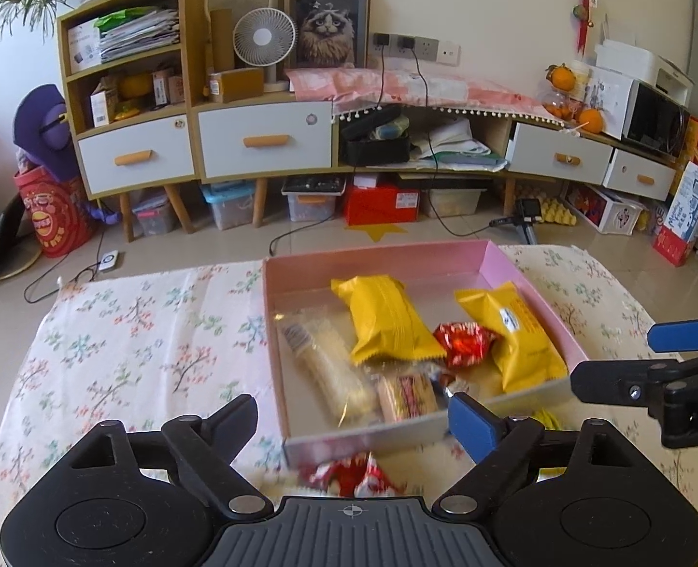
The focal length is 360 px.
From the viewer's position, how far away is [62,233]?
0.969 metres

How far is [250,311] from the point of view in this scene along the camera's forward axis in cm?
35.3

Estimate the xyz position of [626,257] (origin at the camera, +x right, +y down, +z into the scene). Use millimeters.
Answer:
(1109, -130, 1136)

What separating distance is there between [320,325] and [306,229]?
2.756 ft

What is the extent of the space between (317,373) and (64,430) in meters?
0.242

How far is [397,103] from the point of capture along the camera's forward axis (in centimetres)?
91.3

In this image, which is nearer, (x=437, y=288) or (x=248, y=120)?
(x=437, y=288)

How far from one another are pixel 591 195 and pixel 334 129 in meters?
1.128

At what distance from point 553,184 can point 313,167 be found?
42.57 inches

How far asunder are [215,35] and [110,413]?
101.2cm

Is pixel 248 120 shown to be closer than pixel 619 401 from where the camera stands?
No

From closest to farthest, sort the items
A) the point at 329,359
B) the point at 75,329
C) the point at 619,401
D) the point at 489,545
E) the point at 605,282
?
the point at 489,545 < the point at 619,401 < the point at 329,359 < the point at 75,329 < the point at 605,282

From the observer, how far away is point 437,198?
1138mm

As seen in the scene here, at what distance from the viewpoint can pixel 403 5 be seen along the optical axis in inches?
37.01

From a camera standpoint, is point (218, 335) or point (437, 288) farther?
point (437, 288)

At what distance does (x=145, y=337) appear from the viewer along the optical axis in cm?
32.0

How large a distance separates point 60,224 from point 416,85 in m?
1.246

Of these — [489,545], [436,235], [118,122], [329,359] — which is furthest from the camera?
[436,235]

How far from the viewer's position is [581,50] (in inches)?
40.08

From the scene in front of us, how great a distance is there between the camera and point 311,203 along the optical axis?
109.9cm

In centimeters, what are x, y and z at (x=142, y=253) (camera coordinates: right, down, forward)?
(-64.7, -10.4, 100.3)

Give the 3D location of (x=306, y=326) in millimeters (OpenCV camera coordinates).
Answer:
(-36, 36, 303)

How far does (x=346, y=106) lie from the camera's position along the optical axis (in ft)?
2.929
